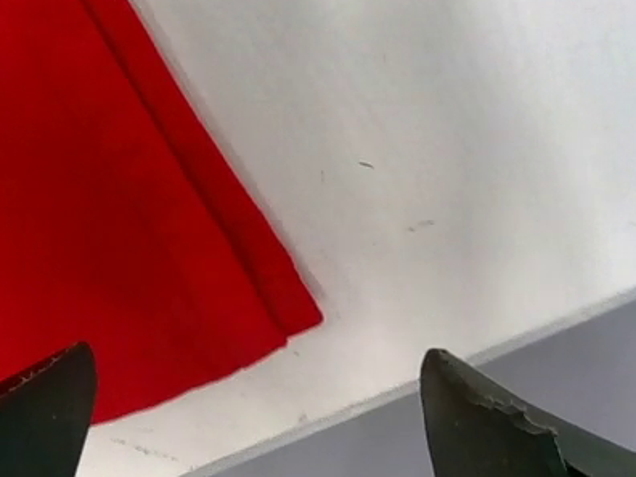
Input: So how far is the surface at (32, 386) from the surface at (87, 241)? In cm, please. Reply in plain English.
Output: Going straight from the surface at (32, 386) to the surface at (87, 241) covers 6.0cm.
Input: how far away is the surface at (570, 305) from the camera in this shot
In cm, please. Reply in plain English.
Output: The depth of the surface at (570, 305) is 19.0cm.
Input: Is the surface at (32, 386) at a shallower depth than the surface at (434, 39)?
Output: Yes.
Input: Between the surface at (87, 241) and the surface at (370, 375), which is at greater depth? Reply in plain English.
Output: Measured from the camera, the farther of the surface at (87, 241) and the surface at (370, 375) is the surface at (370, 375).
Input: Camera distance of the surface at (623, 16)? In cm, please. Reply in plain English.
Output: The camera is separated from the surface at (623, 16) by 14.6cm.
